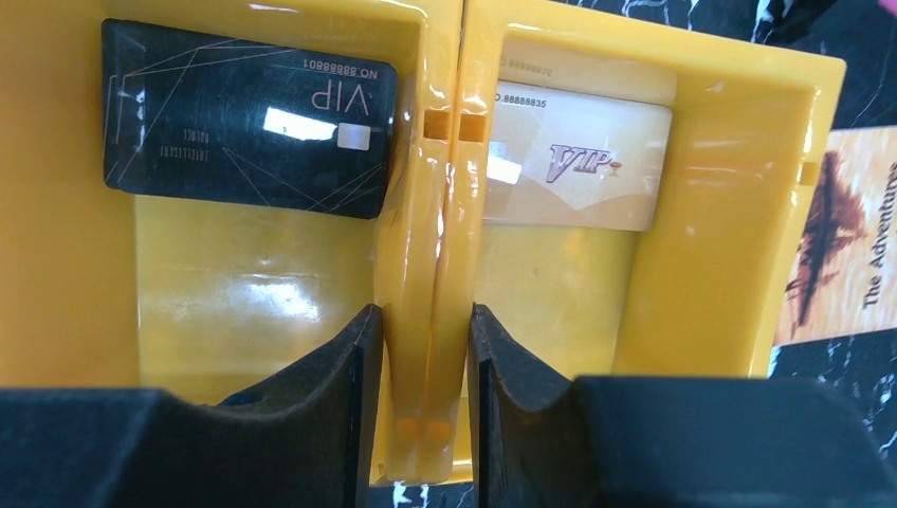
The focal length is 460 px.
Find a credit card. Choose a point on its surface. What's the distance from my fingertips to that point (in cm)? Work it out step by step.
Where the fingertips would meet: at (425, 313), depth: about 14.9 cm
Credit card: at (248, 122), depth: about 14.8 cm
Ahead = object depth - fingertip depth = 14.8 - 14.9 = -0.1 cm
Right of the fingertips: about -5.7 cm
Down from the fingertips: about -6.2 cm
Straight-line distance = sqrt(ahead^2 + right^2 + down^2) = sqrt((-0.1)^2 + (-5.7)^2 + (-6.2)^2) = 8.4 cm
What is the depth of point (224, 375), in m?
0.195
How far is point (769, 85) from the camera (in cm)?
14.6
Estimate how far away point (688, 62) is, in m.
0.137
